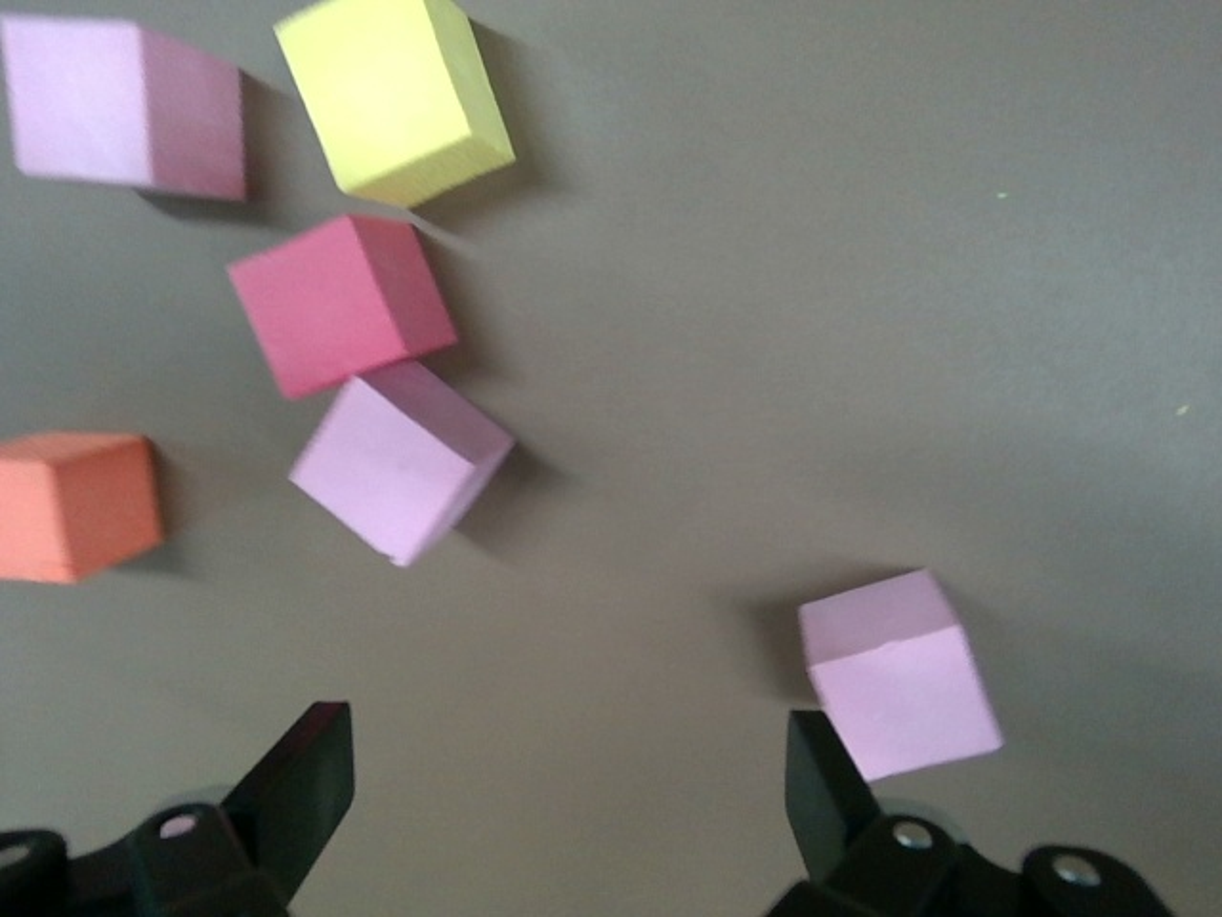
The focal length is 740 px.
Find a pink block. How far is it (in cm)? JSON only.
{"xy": [888, 654], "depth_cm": 29.6}
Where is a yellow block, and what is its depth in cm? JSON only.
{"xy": [388, 71], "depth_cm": 27.7}
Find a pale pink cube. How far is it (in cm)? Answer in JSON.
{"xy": [405, 453], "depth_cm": 31.3}
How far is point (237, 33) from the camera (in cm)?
34.2
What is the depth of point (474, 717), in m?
0.412
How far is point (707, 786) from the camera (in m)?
0.398
